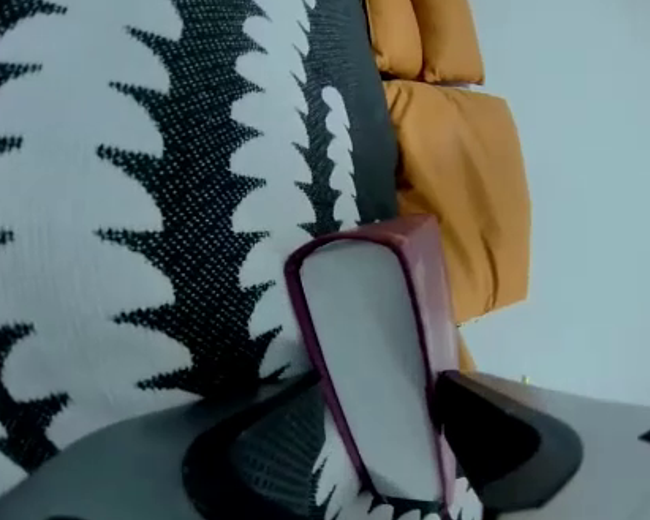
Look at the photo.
Between point 285,56 and point 470,128, the one lying at greater depth is point 470,128.
The range from the camera to point 459,46 is three hundred eighty-four millimetres.
By my estimate, point 598,192 is four hundred sixteen millimetres from the camera.
Comparing how far point 513,337 and point 516,173 are from the camera, the farther is point 513,337.
